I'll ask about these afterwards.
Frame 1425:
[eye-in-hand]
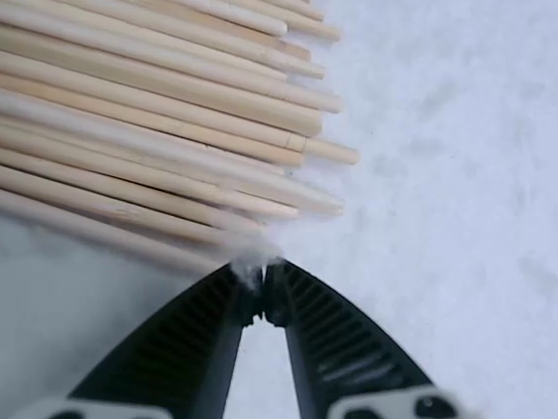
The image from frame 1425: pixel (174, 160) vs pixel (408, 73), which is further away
Pixel (408, 73)
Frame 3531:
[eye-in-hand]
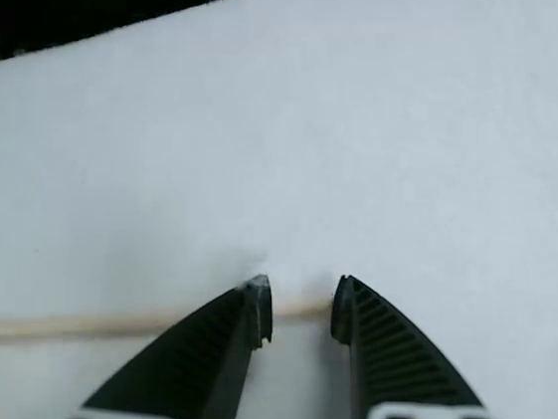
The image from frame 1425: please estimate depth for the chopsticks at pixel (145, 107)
14.5 cm
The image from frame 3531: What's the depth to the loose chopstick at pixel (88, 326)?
18.5 cm
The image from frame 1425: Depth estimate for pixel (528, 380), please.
16.2 cm
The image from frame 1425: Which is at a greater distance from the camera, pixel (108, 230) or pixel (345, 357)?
Pixel (108, 230)
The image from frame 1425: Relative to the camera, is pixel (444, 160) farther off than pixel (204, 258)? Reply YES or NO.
YES
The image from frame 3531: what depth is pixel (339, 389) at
15.1 cm
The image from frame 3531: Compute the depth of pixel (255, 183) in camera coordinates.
19.2 cm
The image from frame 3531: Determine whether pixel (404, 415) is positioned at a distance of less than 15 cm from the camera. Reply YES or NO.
YES
